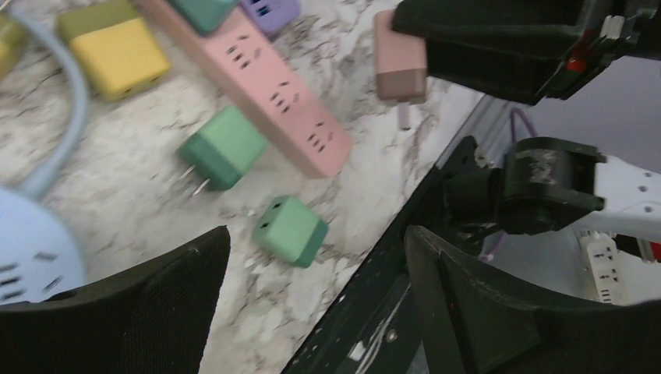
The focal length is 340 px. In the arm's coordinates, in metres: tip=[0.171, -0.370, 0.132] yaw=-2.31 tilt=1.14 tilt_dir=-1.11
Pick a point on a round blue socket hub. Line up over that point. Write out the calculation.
Round blue socket hub: at (42, 265)
Going straight down, the gripper lands at: (217, 234)
Error right in the picture ~ -0.095 m
Error up in the picture ~ -0.015 m
Picture right, in the arm's axes = (cos(yaw), sin(yaw)) = (cos(-2.31), sin(-2.31)) = (-0.674, -0.739)
Picture up, in the arm's axes = (-sin(yaw), cos(yaw)) = (0.739, -0.674)
Move = error right * picture right + error up * picture up = -0.095 * (-0.674, -0.739) + (-0.015) * (0.739, -0.674) = (0.053, 0.080) m
Target = tip + move = (0.171, -0.370) + (0.053, 0.080) = (0.224, -0.290) m
Distance to move = sqrt(0.053**2 + 0.080**2) = 0.096 m
Lined up before the move (within 0.02 m)? 0.096 >= 0.02, so no
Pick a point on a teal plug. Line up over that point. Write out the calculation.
Teal plug: at (290, 231)
Going straight down, the gripper lands at: (217, 234)
Error right in the picture ~ 0.044 m
Error up in the picture ~ 0.002 m
Picture right, in the arm's axes = (cos(yaw), sin(yaw)) = (cos(-2.31), sin(-2.31)) = (-0.674, -0.739)
Picture up, in the arm's axes = (-sin(yaw), cos(yaw)) = (0.739, -0.674)
Move = error right * picture right + error up * picture up = 0.044 * (-0.674, -0.739) + 0.002 * (0.739, -0.674) = (-0.028, -0.034) m
Target = tip + move = (0.171, -0.370) + (-0.028, -0.034) = (0.143, -0.404) m
Distance to move = sqrt((-0.028)**2 + (-0.034)**2) = 0.044 m
Lined up before the move (within 0.02 m)? 0.044 >= 0.02, so no
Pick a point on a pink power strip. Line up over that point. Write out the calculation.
Pink power strip: at (235, 56)
Going straight down, the gripper lands at: (217, 234)
Error right in the picture ~ -0.006 m (as if seen from straight overhead; perspective puts the point's pixel right of the landing spot)
Error up in the picture ~ 0.121 m
Picture right, in the arm's axes = (cos(yaw), sin(yaw)) = (cos(-2.31), sin(-2.31)) = (-0.674, -0.739)
Picture up, in the arm's axes = (-sin(yaw), cos(yaw)) = (0.739, -0.674)
Move = error right * picture right + error up * picture up = -0.006 * (-0.674, -0.739) + 0.121 * (0.739, -0.674) = (0.093, -0.077) m
Target = tip + move = (0.171, -0.370) + (0.093, -0.077) = (0.264, -0.447) m
Distance to move = sqrt(0.093**2 + (-0.077)**2) = 0.121 m
Lined up before the move (within 0.02 m)? 0.121 >= 0.02, so no
